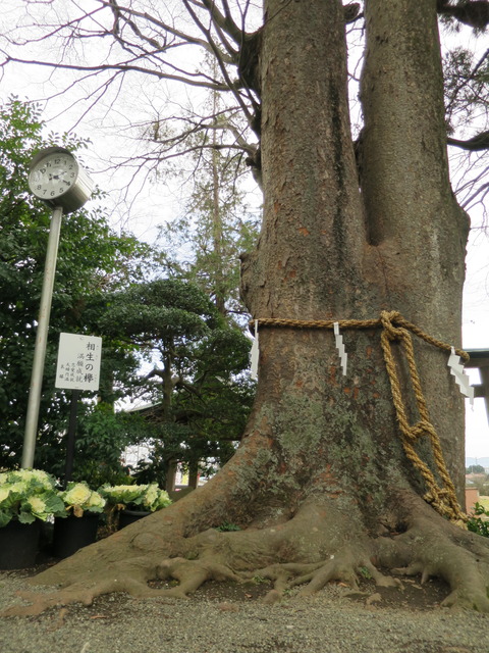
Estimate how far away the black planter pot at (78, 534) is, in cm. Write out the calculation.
Edge pixels: (52, 535), (97, 534)
Real size ≈ 28.6 cm
Apparent size = √((97 - 52)² + (535 - 534)²) = 45 px
Focal length ≈ 500 px
Depth = focal length · real size / apparent size = 500 · 28.6 / 45 = 317.8 cm
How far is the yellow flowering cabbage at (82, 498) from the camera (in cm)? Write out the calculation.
Edge pixels: (62, 500), (105, 500)
Real size ≈ 27.6 cm
Apparent size = 105 - 62 = 43 px
Depth = focal length · real size / apparent size = 500 · 27.6 / 43 = 320.9 cm
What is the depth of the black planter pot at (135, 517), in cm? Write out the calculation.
Edge pixels: (117, 529), (150, 513)
Real size ≈ 25.2 cm
Apparent size = √((150 - 117)² + (529 - 513)²) = 37 px
Depth = focal length · real size / apparent size = 500 · 25.2 / 37 = 340.5 cm
